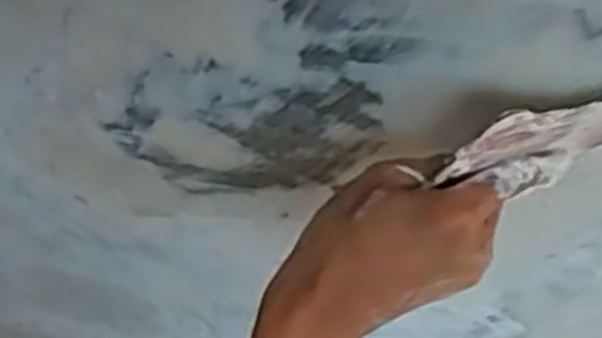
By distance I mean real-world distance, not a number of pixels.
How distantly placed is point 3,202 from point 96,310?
22.8cm

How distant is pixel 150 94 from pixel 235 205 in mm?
135

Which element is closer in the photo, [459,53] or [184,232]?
[459,53]

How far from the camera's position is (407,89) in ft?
1.607

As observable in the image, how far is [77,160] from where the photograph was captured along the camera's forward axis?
62.5cm

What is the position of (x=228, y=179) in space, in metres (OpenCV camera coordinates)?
(-0.047, 0.007, 0.612)

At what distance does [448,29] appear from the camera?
0.445 m

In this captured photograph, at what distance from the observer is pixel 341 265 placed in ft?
1.481

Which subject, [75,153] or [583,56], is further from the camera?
[75,153]

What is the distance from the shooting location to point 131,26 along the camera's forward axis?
1.583ft

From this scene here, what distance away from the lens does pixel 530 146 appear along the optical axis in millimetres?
469

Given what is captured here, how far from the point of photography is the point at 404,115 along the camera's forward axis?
0.512m

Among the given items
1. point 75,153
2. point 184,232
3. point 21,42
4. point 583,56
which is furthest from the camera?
point 184,232

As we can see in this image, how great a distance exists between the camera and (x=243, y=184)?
615 millimetres

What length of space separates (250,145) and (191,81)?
0.228 feet

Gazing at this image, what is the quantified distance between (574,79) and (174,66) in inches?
7.70

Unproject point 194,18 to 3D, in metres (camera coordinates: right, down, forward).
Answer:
(-0.053, -0.075, 0.465)

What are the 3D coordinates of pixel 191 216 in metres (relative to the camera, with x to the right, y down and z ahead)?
(-0.079, 0.034, 0.672)

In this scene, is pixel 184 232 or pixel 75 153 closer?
pixel 75 153

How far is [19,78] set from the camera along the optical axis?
543 millimetres

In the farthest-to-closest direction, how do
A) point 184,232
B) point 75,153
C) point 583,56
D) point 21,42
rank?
point 184,232, point 75,153, point 21,42, point 583,56

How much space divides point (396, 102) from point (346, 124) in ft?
0.117

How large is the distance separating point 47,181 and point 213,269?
0.165m
